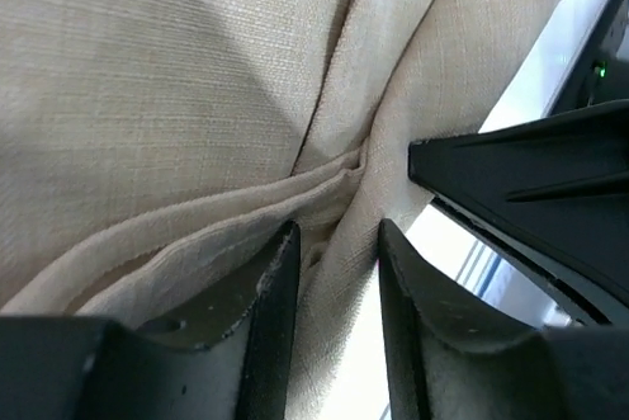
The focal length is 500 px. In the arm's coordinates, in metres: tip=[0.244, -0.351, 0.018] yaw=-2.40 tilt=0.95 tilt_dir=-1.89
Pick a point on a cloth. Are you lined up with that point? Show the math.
Cloth: pixel (188, 53)
Spot straight below the gripper: (320, 217)
Offset right in the image ~ -0.036 m
Offset up in the image ~ 0.057 m
Image right, in the arm's axes = (cos(yaw), sin(yaw)) = (cos(-2.40), sin(-2.40)) = (-0.737, -0.675)
Image up, in the arm's axes = (-sin(yaw), cos(yaw)) = (0.675, -0.737)
Move = offset right * image right + offset up * image up = -0.036 * (-0.737, -0.675) + 0.057 * (0.675, -0.737) = (0.065, -0.018) m
New position = tip + move = (0.244, -0.351) + (0.065, -0.018) = (0.309, -0.369) m
Distance to move = sqrt(0.065**2 + (-0.018)**2) = 0.067 m
Lined up (within 0.02 m)? 0.067 >= 0.02, so no
